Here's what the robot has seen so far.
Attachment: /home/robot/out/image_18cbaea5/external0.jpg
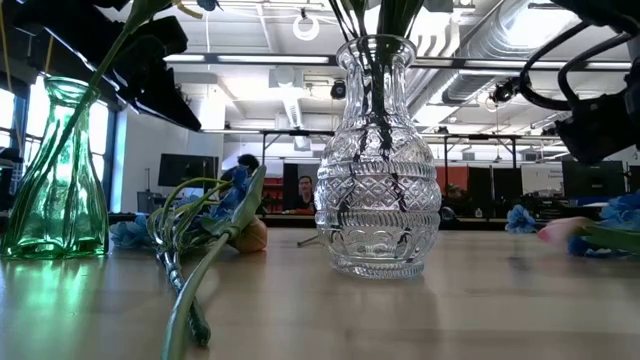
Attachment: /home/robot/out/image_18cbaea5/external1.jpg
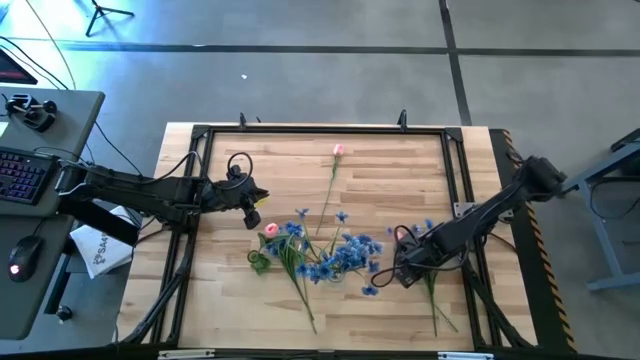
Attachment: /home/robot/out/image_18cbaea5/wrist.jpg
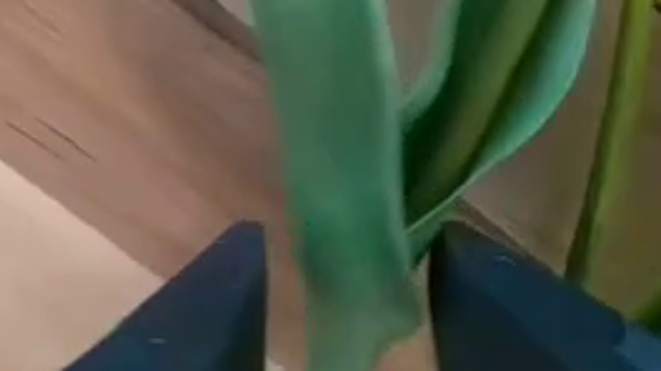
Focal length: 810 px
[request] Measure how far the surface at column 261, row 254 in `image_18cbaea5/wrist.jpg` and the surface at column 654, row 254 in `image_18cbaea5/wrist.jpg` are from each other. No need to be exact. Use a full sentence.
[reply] The real-world distance between the surface at column 261, row 254 in `image_18cbaea5/wrist.jpg` and the surface at column 654, row 254 in `image_18cbaea5/wrist.jpg` is approximately 0.07 m.
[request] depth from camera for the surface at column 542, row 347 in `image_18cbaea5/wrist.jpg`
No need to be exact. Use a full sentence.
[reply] The surface at column 542, row 347 in `image_18cbaea5/wrist.jpg` is at a depth of 0.07 m.
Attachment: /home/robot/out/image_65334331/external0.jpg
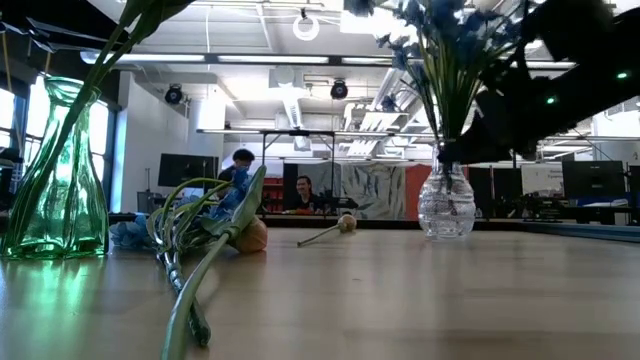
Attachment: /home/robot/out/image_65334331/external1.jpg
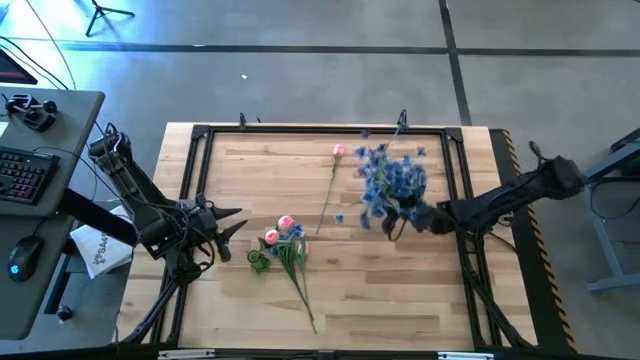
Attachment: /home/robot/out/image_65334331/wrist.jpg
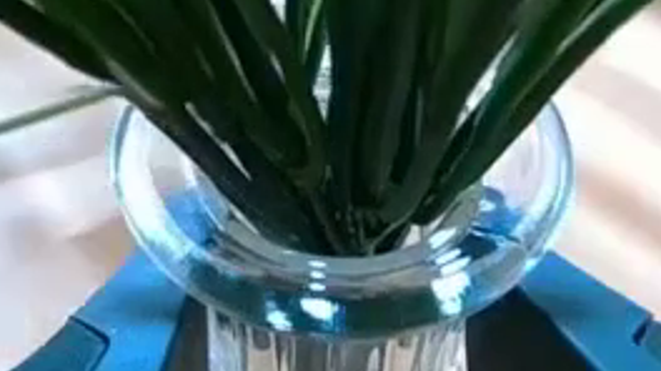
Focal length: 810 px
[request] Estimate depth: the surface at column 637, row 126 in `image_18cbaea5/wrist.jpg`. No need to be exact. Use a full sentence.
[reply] From where the picture was taken, the surface at column 637, row 126 in `image_18cbaea5/wrist.jpg` is about 0.12 m away.
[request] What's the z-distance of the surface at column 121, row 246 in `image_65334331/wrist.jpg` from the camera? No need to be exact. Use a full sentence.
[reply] The distance from the camera to the surface at column 121, row 246 in `image_65334331/wrist.jpg` comes out to 0.25 m.
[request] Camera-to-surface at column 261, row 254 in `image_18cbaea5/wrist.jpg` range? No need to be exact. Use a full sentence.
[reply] The z-distance from the camera to the surface at column 261, row 254 in `image_18cbaea5/wrist.jpg` is 0.09 m.
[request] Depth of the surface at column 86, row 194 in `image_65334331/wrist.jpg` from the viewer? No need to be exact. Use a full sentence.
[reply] The depth of the surface at column 86, row 194 in `image_65334331/wrist.jpg` is 0.27 m.
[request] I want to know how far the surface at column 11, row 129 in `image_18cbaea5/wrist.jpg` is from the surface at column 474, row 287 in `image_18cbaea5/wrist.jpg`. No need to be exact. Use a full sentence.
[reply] The vector from the surface at column 11, row 129 in `image_18cbaea5/wrist.jpg` to the surface at column 474, row 287 in `image_18cbaea5/wrist.jpg` has a length of 0.08 m.
